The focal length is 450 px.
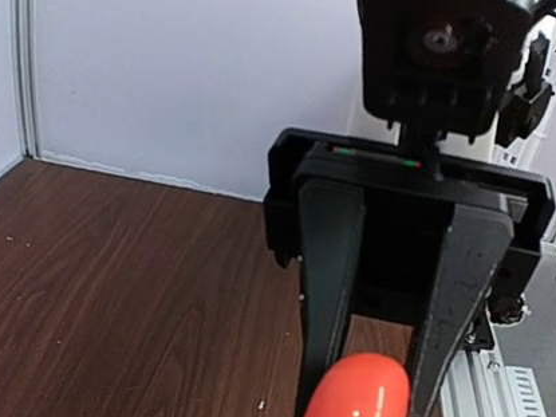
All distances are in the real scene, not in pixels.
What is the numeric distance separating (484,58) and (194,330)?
443mm

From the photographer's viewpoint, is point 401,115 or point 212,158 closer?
point 401,115

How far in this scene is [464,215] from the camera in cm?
12.3

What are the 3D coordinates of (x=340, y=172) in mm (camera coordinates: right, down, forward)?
(19, -11, 137)

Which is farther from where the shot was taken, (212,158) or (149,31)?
(212,158)

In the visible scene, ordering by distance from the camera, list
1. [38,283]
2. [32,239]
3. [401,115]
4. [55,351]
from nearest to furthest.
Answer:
[401,115]
[55,351]
[38,283]
[32,239]

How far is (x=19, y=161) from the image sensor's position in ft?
2.448

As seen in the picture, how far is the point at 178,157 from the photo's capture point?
77.0 centimetres

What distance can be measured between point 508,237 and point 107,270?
20.05 inches

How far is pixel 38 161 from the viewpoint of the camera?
29.44 inches

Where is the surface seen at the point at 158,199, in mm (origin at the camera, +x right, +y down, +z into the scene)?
(-187, -15, 693)

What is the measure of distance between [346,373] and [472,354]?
0.462m

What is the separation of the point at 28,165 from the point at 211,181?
0.340 metres

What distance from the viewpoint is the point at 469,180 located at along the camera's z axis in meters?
0.140

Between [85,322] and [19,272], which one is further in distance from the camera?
[19,272]

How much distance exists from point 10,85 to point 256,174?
48.6 centimetres

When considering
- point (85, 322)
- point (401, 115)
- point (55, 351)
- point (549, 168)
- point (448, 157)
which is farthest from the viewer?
point (549, 168)

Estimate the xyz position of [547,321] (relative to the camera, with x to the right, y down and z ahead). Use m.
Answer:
(0.375, 0.158, 0.540)

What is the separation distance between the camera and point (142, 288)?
51.8 centimetres

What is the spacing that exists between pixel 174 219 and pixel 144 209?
54 millimetres

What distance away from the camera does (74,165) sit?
0.755 metres

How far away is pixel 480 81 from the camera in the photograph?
0.092 m

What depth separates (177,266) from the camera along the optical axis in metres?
0.564
